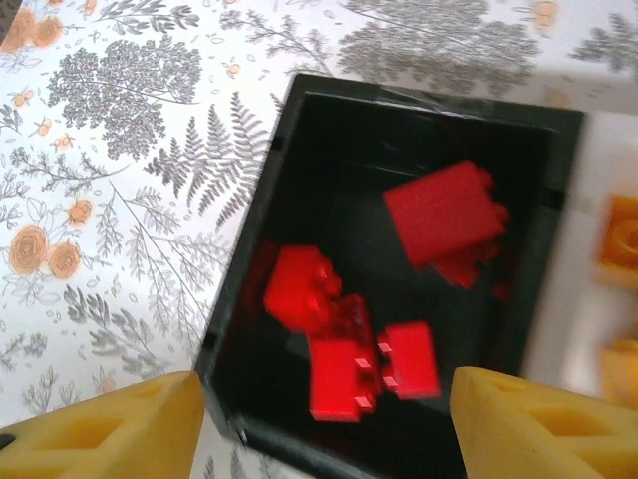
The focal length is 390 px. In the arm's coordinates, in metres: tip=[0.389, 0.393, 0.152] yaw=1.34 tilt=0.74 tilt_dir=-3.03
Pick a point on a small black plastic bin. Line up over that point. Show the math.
Small black plastic bin: at (249, 250)
Spot straight below the gripper: (385, 363)
Offset right in the image ≈ -0.048 m
Offset up in the image ≈ 0.048 m
Image right, in the arm's axes = (cos(yaw), sin(yaw)) = (cos(1.34), sin(1.34)) = (0.229, 0.973)
Image up, in the arm's axes = (-sin(yaw), cos(yaw)) = (-0.973, 0.229)
Move = offset right × image right + offset up × image up = -0.048 × (0.229, 0.973) + 0.048 × (-0.973, 0.229) = (-0.058, -0.036) m
Target = tip + move = (0.389, 0.393) + (-0.058, -0.036) = (0.331, 0.357) m
Length of the move = √((-0.058)² + (-0.036)²) = 0.068 m
Lined up to begin with (within 0.02 m)? 0.068 ≥ 0.02, so no
